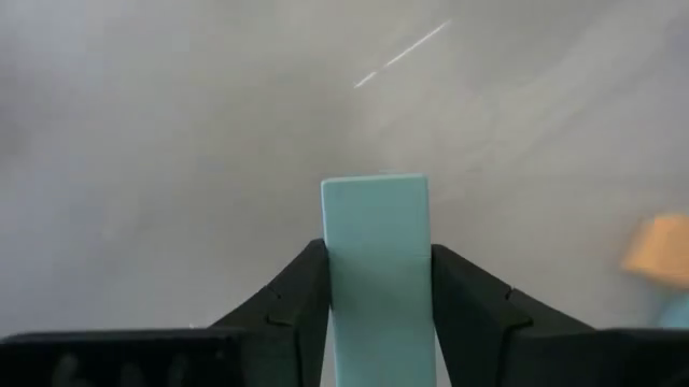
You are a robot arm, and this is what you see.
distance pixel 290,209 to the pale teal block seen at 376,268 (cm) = 6.4
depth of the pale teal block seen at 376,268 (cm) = 9.9
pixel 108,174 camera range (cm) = 14.7
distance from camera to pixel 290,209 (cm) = 15.1
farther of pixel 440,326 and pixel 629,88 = pixel 629,88
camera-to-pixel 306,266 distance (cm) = 8.6
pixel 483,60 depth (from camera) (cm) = 15.1
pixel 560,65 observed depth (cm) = 15.2
